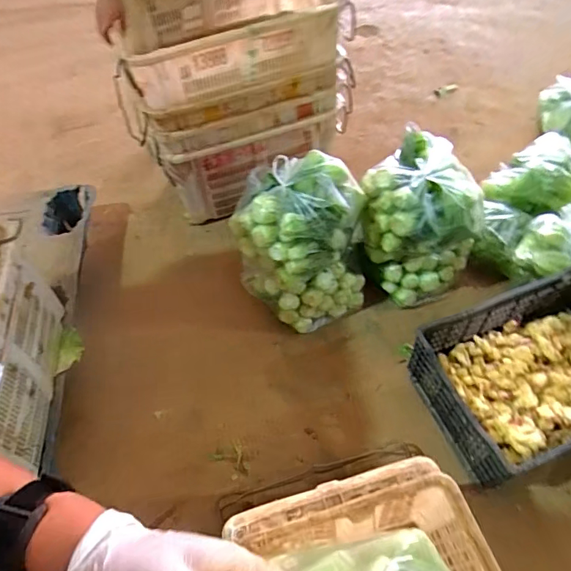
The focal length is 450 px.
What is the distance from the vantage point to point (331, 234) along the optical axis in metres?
1.202

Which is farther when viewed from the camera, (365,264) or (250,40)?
(365,264)

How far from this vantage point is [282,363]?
137.4cm

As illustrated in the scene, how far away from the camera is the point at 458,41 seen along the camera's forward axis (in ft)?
7.277

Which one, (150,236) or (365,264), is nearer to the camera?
(365,264)

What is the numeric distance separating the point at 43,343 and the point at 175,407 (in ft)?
1.350

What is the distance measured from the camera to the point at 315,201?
1121 mm

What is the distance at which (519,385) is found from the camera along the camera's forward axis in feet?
3.776

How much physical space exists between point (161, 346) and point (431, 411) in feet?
2.835

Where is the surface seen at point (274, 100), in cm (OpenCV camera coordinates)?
(-3.4, -58.4, 140.6)

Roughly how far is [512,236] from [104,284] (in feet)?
4.653

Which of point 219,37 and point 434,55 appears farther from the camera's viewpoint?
point 434,55

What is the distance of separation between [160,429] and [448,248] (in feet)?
3.316

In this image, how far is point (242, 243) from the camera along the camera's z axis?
1283 millimetres

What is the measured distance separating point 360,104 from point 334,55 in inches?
27.62

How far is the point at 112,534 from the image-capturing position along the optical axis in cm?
26.7

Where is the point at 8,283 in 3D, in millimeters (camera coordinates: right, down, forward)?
(-641, -4, 1032)

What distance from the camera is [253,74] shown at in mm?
1312

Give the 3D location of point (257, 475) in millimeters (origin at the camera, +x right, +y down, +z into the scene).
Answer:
(-73, 500, 1173)

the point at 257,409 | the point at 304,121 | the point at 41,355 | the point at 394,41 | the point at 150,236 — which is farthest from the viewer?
the point at 394,41

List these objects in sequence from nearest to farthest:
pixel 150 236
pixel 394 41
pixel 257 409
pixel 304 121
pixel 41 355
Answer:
pixel 41 355 → pixel 257 409 → pixel 304 121 → pixel 150 236 → pixel 394 41

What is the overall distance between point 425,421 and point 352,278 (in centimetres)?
45.6

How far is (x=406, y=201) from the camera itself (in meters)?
1.211
